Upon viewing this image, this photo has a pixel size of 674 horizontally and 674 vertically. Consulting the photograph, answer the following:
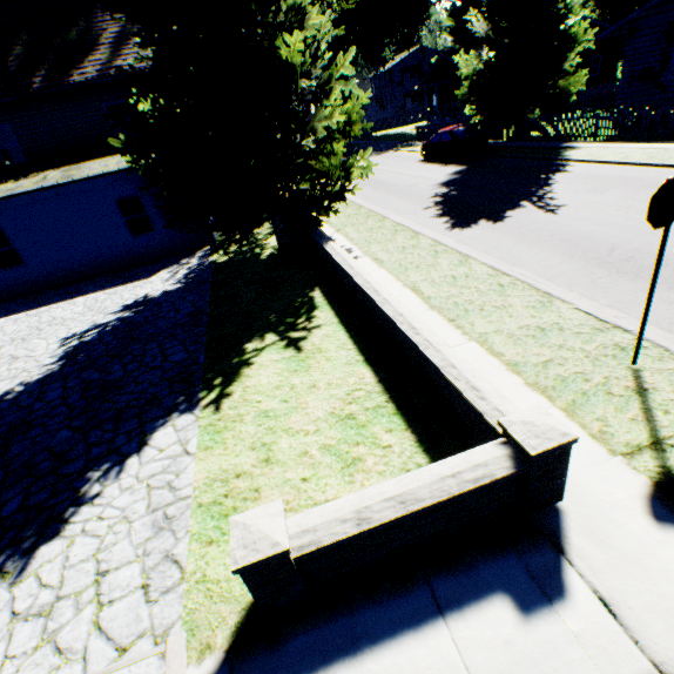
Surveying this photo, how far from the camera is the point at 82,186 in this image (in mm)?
13927

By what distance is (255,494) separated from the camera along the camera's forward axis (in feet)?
14.6

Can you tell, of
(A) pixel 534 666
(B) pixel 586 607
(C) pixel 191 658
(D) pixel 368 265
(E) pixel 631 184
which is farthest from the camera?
(E) pixel 631 184

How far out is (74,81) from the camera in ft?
53.1

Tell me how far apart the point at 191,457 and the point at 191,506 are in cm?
84

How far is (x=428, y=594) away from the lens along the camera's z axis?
3.13 meters

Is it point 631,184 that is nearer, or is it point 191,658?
point 191,658

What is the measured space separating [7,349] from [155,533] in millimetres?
9200

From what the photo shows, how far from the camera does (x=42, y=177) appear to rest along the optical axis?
14.6 m

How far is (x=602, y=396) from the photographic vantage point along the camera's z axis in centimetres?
457

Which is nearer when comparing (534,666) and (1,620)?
(534,666)

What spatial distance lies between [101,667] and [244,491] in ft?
6.13

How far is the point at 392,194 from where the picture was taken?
687 inches

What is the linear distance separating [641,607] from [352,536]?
2182 mm

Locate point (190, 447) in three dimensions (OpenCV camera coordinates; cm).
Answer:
(-209, 159, 538)

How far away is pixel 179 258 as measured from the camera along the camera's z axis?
14.9 m

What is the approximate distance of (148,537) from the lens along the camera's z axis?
4.25 meters

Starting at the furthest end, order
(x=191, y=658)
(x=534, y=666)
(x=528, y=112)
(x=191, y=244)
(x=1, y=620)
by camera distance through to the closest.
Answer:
1. (x=528, y=112)
2. (x=191, y=244)
3. (x=1, y=620)
4. (x=191, y=658)
5. (x=534, y=666)

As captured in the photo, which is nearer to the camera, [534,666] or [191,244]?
[534,666]

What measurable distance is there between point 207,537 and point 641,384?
5424mm

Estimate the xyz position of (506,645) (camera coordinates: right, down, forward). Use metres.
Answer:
(1.24, 2.26, 2.75)

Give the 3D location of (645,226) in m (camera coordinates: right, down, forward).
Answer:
(7.25, -2.61, 8.83)

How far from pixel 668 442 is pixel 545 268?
4.97m
